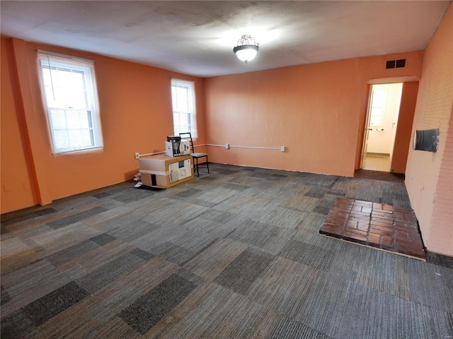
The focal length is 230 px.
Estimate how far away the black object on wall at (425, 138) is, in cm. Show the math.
Opposite edges: (413, 140), (439, 140)
True span ≈ 25.8 cm
Span in the image = 439 - 413 = 26 px
Depth = focal length × true span / span in the image = 230 × 25.8 / 26 = 228.2 cm
